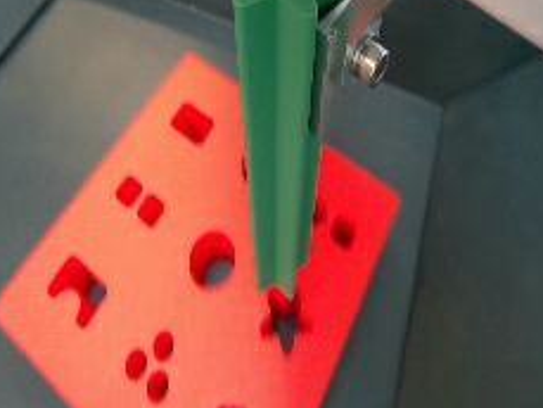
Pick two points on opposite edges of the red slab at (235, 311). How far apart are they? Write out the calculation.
Physical size: about 23.0 cm
Opposite edges: (74, 199), (330, 378)
Apparent size = sqrt((330 - 74)^2 + (378 - 199)^2) = 312 px
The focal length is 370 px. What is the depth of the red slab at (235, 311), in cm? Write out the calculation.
Depth = focal length * physical size / apparent size = 370 * 23.0 / 312 = 27.3 cm
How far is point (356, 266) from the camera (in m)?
0.286
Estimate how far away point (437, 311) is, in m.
0.299
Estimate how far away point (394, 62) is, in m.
0.403
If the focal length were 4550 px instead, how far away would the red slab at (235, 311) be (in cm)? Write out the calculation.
Depth = focal length * physical size / apparent size = 4550 * 23.0 / 312 = 335.4 cm
